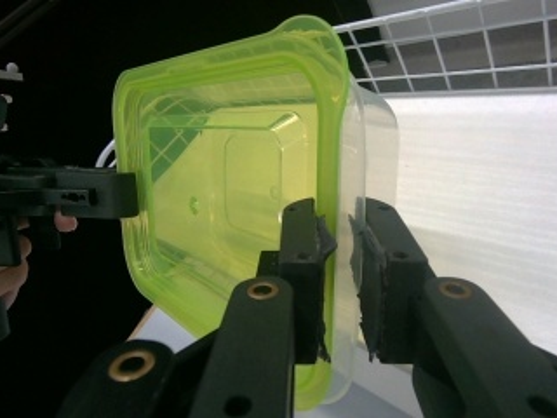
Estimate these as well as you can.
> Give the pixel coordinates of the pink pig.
I don't see the pink pig anywhere in the frame.
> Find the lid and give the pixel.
(223,175)
